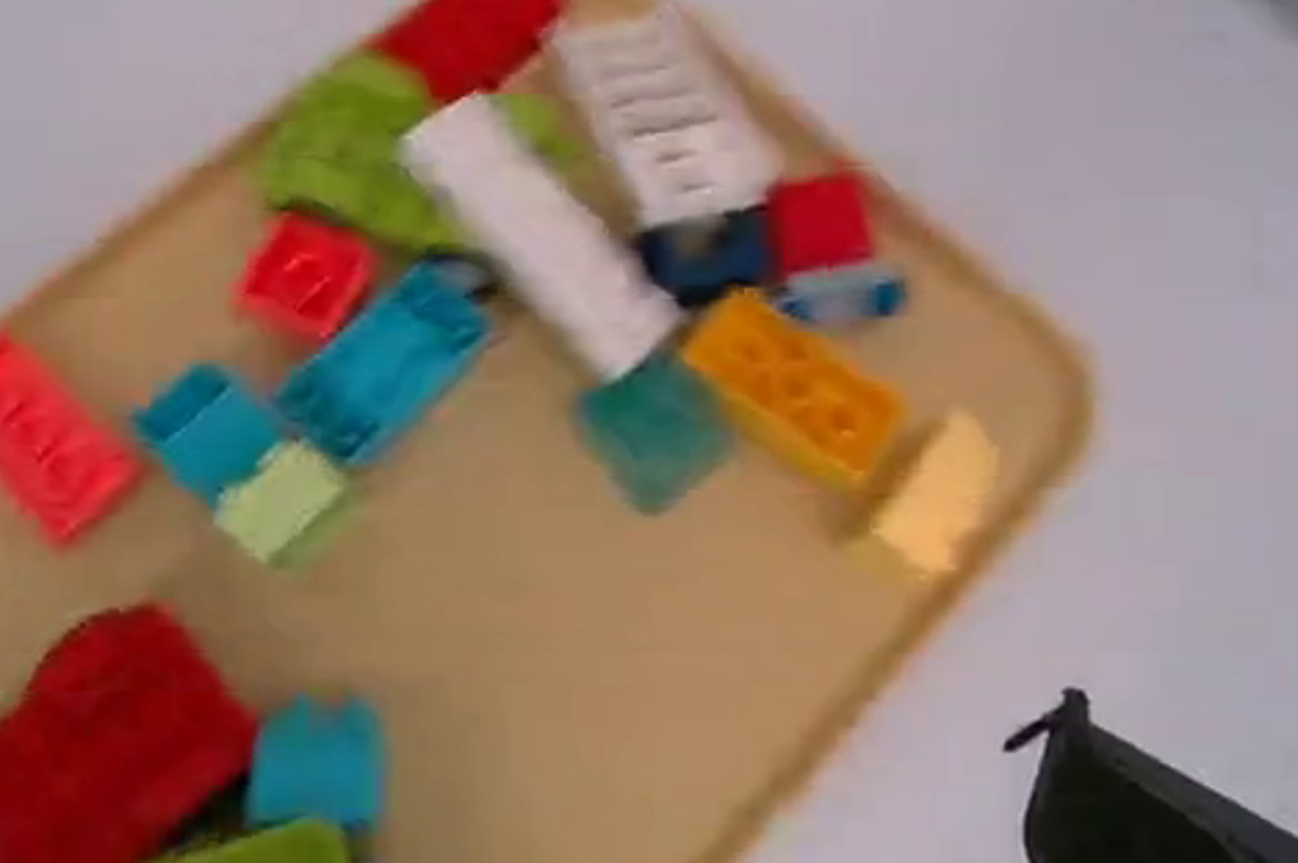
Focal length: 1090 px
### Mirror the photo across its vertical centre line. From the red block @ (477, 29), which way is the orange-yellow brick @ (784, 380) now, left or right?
left

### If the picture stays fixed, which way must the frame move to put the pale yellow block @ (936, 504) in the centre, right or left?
right

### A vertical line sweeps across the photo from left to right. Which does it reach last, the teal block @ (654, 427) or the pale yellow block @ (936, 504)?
the pale yellow block

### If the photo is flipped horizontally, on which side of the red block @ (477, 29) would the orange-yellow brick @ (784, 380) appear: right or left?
left

